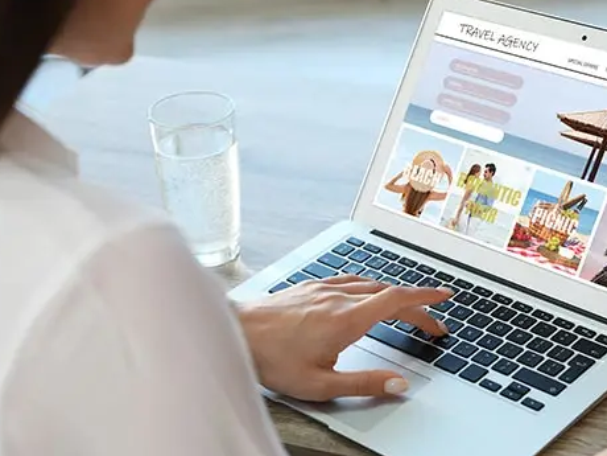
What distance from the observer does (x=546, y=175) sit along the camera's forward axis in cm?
113

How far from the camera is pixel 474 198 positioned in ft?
3.83

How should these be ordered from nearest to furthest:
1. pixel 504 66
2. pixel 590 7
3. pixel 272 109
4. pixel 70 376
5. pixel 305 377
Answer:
pixel 70 376 → pixel 305 377 → pixel 504 66 → pixel 272 109 → pixel 590 7

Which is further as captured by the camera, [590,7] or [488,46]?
[590,7]

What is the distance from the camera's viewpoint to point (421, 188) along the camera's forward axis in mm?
1207

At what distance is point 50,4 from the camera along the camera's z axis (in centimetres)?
62

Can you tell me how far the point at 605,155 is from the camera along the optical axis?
3.59 feet

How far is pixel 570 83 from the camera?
1138 millimetres

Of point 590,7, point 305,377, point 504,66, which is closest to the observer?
point 305,377

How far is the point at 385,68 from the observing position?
2.02 meters

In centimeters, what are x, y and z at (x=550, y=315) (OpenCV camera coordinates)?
(23, 8, 109)

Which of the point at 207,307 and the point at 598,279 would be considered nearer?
the point at 207,307

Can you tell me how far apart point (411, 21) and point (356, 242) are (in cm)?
123

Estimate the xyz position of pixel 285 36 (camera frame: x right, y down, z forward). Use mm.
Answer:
(-34, -373, 2355)

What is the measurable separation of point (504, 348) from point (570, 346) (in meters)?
0.06

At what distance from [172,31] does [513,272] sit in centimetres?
147

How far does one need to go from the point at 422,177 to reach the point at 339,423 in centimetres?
34

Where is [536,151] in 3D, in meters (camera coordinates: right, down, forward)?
(0.22, -0.07, 1.14)

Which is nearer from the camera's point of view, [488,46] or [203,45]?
[488,46]

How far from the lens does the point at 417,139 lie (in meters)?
1.22

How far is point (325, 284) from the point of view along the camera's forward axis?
1.09m

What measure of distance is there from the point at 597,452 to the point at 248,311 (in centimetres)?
32

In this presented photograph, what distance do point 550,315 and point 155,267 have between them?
0.56 meters
